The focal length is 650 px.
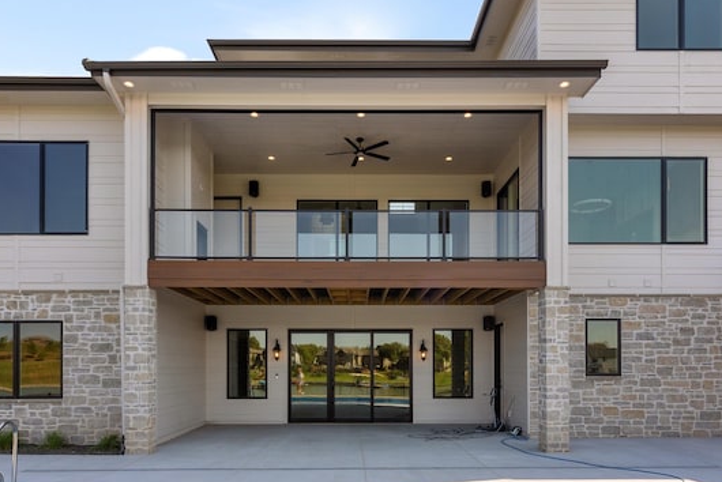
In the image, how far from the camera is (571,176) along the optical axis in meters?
12.5

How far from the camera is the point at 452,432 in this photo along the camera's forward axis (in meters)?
13.3

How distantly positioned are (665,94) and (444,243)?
16.8 feet

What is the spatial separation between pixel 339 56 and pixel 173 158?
237 inches

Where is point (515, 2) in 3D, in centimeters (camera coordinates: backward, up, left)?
(-1353, 488, -316)

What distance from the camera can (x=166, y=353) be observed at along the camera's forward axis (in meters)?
12.0

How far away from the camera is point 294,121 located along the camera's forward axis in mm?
12227

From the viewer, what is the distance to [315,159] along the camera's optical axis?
14679 mm

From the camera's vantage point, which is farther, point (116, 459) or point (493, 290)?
point (493, 290)

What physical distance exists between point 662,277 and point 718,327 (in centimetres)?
142

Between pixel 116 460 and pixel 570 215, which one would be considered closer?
pixel 116 460

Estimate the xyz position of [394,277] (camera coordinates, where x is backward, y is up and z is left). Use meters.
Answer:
(-10.95, -0.61, -0.56)

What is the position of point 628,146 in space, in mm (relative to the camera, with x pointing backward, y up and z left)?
(-12628, 1811, -5131)

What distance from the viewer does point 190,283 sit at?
35.6 ft

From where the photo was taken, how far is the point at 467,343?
1517cm

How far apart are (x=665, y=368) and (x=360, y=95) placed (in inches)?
301

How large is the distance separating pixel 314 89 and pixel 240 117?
1729 millimetres

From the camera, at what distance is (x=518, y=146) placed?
13.3m

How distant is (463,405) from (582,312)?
3.93 meters

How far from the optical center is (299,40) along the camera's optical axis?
53.7 feet
